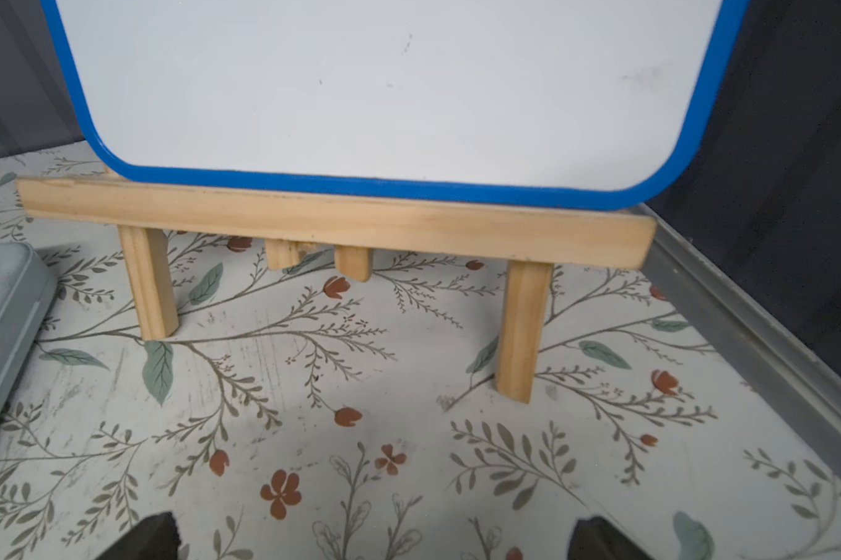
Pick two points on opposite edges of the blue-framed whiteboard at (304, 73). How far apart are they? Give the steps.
True size ≈ 21.1 cm
Edge pixels: (63, 73), (724, 73)
Size in pixels = 724 - 63 = 661 px
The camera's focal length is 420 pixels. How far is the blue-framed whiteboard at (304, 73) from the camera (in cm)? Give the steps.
Depth = focal length × true size / size in pixels = 420 × 21.1 / 661 = 13.4 cm
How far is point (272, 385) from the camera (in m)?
0.199
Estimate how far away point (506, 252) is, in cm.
13.3
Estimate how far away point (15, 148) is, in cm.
38.0
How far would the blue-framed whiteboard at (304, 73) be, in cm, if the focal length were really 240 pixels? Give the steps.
Depth = focal length × true size / size in pixels = 240 × 21.1 / 661 = 7.7 cm
